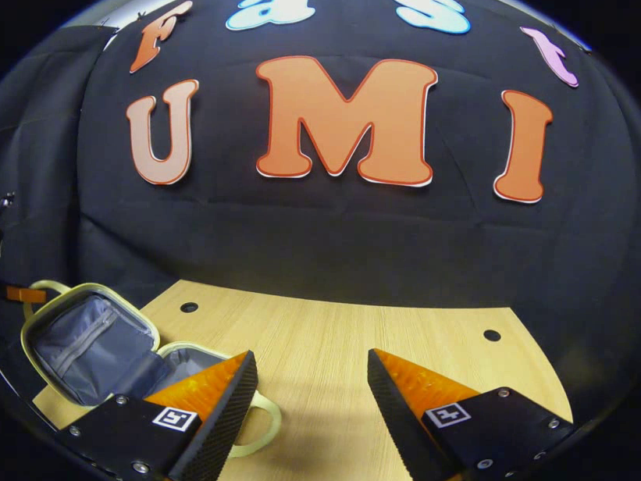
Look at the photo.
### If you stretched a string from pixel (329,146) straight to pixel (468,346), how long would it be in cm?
59.7 cm

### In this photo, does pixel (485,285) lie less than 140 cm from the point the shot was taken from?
Yes

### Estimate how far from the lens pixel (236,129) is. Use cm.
46.5 cm

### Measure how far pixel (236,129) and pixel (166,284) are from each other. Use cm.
61.6 cm

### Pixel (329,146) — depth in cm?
45.2 cm

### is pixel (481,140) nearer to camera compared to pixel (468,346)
Yes

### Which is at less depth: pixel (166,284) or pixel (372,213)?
Pixel (372,213)

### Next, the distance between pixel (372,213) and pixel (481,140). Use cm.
29.6 cm

